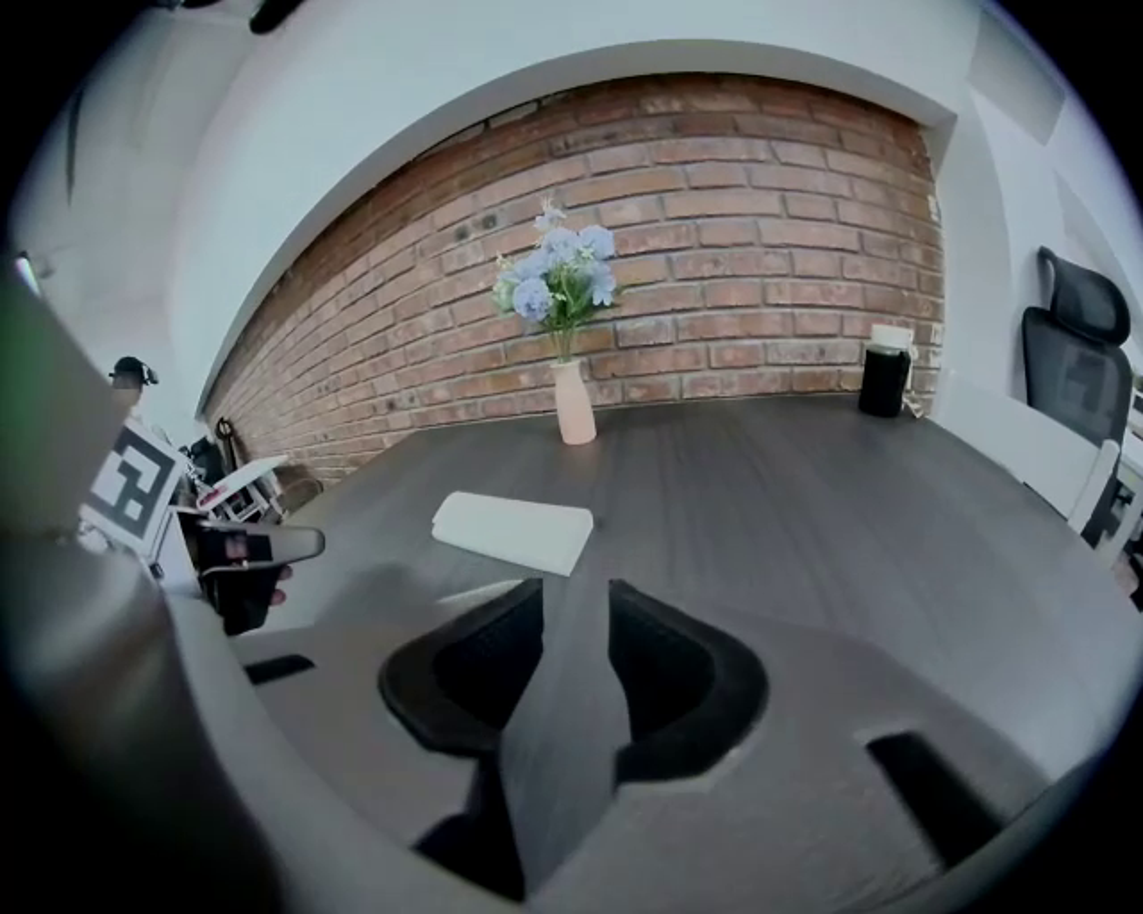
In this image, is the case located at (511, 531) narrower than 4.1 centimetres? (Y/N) N.
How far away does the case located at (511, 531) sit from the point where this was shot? About 23.0 centimetres.
